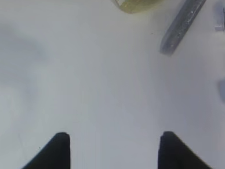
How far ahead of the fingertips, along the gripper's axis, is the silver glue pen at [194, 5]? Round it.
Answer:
Approx. 9in
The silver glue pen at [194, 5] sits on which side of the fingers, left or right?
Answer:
Right
